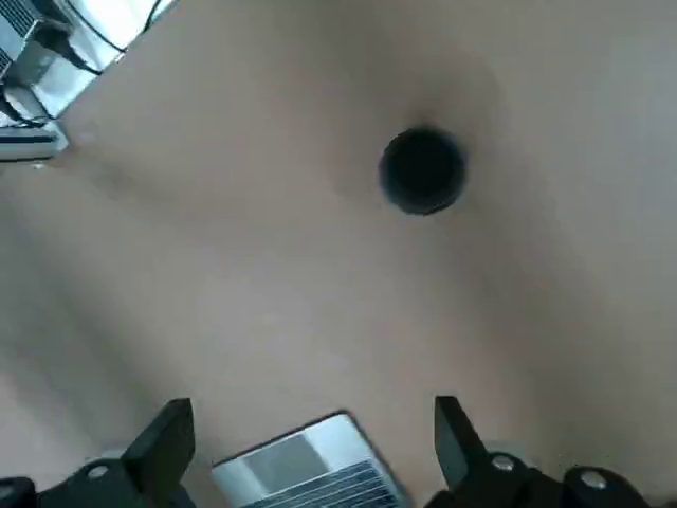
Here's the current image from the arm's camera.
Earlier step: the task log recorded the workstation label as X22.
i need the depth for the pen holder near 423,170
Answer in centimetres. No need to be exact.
50 centimeters
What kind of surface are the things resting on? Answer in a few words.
A plain, flat beige surface
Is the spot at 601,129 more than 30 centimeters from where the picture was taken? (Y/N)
Y
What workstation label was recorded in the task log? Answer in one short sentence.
The recorded workstation label was X22.
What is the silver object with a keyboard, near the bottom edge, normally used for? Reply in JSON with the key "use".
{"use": "computing tasks such as typing, browsing and running programs"}
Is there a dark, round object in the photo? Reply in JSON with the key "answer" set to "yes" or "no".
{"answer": "yes"}
